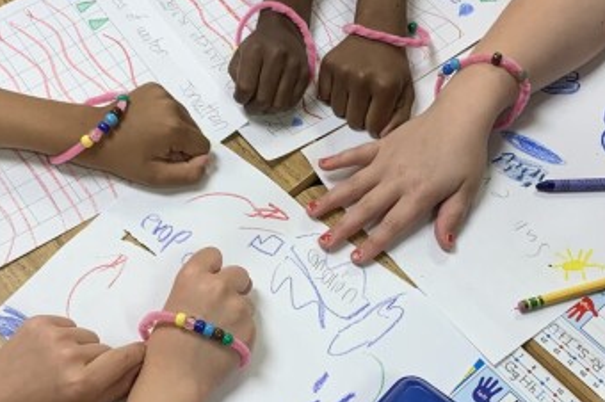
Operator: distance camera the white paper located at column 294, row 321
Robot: I'd estimate 83.5 cm.
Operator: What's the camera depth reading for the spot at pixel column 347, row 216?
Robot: 86.2 cm from the camera.
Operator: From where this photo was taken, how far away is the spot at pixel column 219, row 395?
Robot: 81.0 cm.
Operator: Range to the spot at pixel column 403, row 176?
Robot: About 86.7 cm.
